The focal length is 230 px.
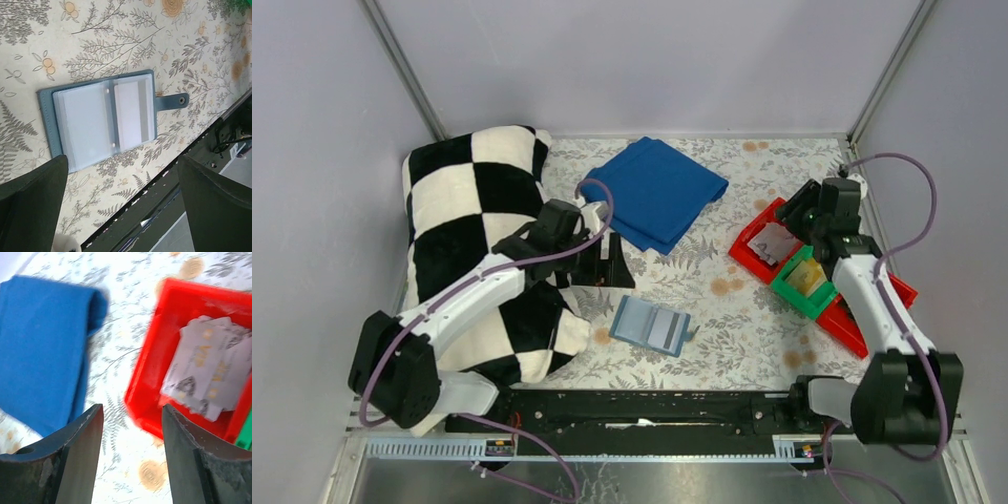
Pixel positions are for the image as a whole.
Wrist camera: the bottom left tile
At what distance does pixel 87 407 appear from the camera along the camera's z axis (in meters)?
0.393

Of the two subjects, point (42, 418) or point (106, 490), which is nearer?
point (106, 490)

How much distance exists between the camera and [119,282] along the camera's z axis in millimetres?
358

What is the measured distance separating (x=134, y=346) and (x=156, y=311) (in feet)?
0.359

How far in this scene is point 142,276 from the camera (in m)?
0.335

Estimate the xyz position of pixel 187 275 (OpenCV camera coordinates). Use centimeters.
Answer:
(8.1, -13.5, 29.8)

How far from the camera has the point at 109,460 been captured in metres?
0.365

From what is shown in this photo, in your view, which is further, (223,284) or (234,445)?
(223,284)

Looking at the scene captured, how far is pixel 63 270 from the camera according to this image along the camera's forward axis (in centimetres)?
42.7

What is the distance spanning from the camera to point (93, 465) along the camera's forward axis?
117mm

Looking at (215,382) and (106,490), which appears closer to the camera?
(215,382)

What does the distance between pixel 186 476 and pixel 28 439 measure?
47.0 centimetres

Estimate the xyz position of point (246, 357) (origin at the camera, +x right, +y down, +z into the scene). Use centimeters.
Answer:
(13.3, -2.3, 24.6)

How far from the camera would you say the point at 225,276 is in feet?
0.892

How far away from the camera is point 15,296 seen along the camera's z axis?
1.462ft

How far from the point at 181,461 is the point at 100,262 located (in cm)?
37.1

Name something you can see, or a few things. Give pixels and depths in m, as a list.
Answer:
- red bin (223,291): 0.204 m

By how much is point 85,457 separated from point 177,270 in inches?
11.36
